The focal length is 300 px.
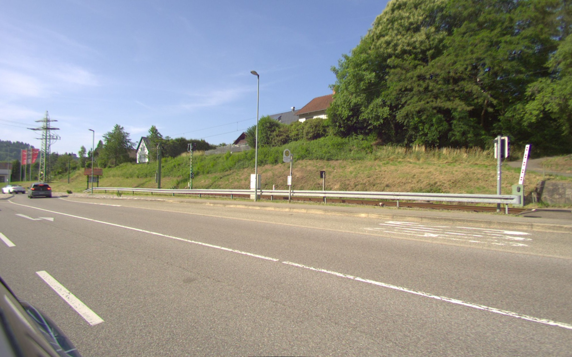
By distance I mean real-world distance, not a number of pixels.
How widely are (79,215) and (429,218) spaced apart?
599 inches

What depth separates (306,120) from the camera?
158 feet

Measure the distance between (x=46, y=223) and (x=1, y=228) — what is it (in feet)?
4.30

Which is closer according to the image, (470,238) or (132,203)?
(470,238)

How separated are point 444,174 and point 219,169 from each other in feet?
105

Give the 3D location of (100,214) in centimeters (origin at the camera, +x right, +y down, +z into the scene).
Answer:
(-875, 175, 1434)

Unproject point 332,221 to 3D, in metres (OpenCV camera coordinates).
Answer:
(1.86, 1.57, 10.95)

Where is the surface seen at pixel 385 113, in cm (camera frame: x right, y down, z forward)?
(966, -574, 2752)

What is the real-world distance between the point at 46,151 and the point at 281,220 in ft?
205

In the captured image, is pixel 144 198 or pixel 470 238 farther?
pixel 144 198

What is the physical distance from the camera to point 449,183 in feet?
66.9

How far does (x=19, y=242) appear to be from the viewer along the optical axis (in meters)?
7.68

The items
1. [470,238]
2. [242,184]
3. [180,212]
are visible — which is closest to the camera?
[470,238]

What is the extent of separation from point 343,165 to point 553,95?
619 inches

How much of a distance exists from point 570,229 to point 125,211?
721 inches

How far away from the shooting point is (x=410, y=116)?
2528 cm

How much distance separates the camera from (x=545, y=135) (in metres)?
27.8

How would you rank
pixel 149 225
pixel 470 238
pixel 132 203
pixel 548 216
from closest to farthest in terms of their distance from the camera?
pixel 470 238
pixel 149 225
pixel 548 216
pixel 132 203

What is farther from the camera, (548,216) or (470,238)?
(548,216)

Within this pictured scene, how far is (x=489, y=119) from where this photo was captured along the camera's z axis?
31021 millimetres

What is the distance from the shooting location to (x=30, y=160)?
2529 inches

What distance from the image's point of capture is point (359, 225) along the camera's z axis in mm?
9845

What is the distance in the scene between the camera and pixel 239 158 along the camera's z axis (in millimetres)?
44482
